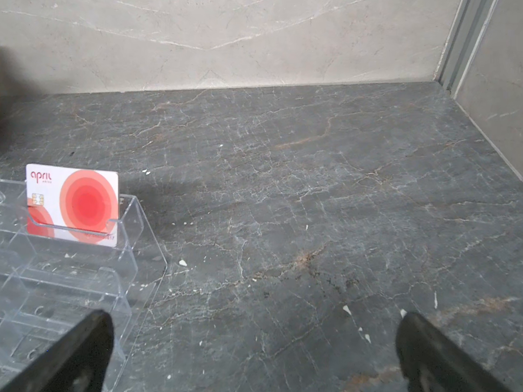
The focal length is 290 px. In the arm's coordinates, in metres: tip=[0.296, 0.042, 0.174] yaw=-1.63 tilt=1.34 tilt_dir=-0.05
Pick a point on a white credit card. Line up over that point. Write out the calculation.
White credit card: at (70, 196)
Spot straight below the gripper: below the picture
Gap right in the picture ≈ -0.152 m
Gap up in the picture ≈ 0.124 m
Picture right, in the arm's axes = (cos(yaw), sin(yaw)) = (cos(-1.63), sin(-1.63)) = (-0.059, -0.998)
Picture up, in the arm's axes = (-sin(yaw), cos(yaw)) = (0.998, -0.059)
Move = gap right · picture right + gap up · picture up = -0.152 · (-0.059, -0.998) + 0.124 · (0.998, -0.059) = (0.133, 0.144) m
New position = tip + move = (0.296, 0.042) + (0.133, 0.144) = (0.429, 0.186) m
Length of the move = √(0.133² + 0.144²) = 0.196 m
Lined up before the move (within 0.02 m)? 0.196 ≥ 0.02, so no
